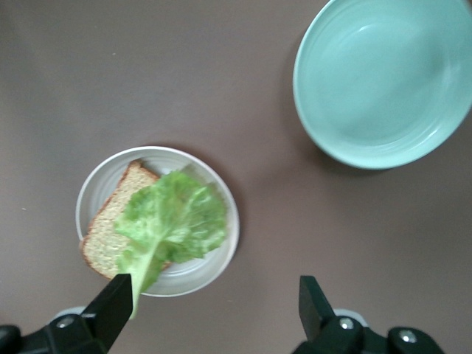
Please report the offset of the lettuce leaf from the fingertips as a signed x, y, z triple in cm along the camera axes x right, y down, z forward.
(-6.4, -1.0, 16.6)
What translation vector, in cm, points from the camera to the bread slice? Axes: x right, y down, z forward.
(-16.3, 8.2, 34.1)
